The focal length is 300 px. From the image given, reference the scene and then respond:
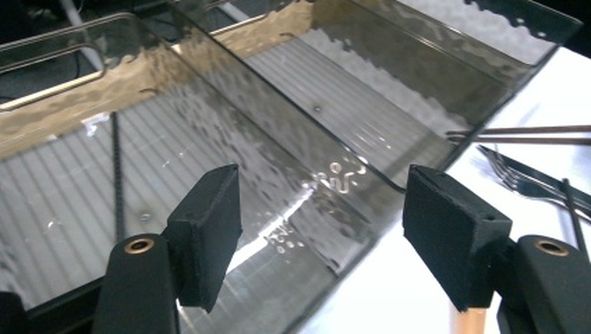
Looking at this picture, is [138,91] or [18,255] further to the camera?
[138,91]

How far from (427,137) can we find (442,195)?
24.0cm

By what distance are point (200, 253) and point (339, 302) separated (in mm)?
156

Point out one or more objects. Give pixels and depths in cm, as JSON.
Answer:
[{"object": "black chopstick", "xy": [116, 183], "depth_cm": 23.3}]

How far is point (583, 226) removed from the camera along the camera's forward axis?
255 mm

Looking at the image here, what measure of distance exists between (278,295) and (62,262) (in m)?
0.142

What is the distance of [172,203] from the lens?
22.7 centimetres

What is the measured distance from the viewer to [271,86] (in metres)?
0.206

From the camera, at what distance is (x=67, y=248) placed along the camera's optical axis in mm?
201

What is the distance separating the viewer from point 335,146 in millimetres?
185

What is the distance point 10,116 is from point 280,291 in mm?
244

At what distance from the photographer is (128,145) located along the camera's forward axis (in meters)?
0.255

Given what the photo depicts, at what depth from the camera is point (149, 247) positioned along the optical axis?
66 millimetres

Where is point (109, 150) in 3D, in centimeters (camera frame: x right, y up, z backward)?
(-15.5, 1.3, -25.0)

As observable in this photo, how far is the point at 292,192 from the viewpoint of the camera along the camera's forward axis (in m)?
0.196

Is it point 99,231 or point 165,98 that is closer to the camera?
point 99,231

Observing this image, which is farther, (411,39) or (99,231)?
(411,39)

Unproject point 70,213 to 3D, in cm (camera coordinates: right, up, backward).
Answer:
(-16.1, -3.3, -21.5)
